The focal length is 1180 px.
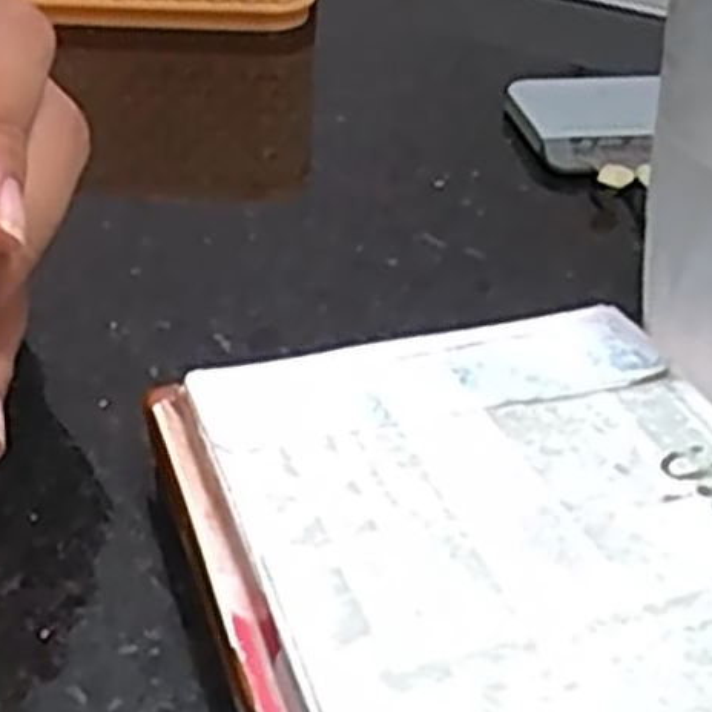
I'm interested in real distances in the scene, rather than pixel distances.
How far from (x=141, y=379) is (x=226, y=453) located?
0.053 metres

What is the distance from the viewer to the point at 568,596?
6.67 inches

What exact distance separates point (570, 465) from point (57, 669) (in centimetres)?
8.4

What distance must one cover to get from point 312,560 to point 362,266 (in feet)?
0.364

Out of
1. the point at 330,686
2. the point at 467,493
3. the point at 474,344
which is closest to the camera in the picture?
the point at 330,686

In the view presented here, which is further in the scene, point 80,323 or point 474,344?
point 80,323

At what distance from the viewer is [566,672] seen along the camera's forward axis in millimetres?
159

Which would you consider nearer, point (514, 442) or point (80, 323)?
point (514, 442)

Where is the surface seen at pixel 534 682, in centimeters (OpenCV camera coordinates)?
(2.3, 4.1, 15.8)

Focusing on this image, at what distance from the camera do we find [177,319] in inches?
9.82

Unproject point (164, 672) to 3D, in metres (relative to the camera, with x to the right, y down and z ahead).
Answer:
(-0.029, 0.047, 0.180)

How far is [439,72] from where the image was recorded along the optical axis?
463 millimetres

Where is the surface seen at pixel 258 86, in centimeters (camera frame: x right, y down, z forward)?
(-3.3, -9.0, 38.9)

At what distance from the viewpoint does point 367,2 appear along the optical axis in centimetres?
45.9

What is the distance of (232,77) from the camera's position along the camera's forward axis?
0.387 metres

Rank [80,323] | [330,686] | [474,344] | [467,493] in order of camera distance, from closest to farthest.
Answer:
[330,686], [467,493], [474,344], [80,323]

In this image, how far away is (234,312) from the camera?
0.255 meters

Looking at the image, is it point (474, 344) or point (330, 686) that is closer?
point (330, 686)

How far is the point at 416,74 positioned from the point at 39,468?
30.1cm

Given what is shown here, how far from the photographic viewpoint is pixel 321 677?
0.513 ft

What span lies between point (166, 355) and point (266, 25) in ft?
0.591

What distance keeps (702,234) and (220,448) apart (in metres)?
0.092

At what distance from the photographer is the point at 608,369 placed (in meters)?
0.211
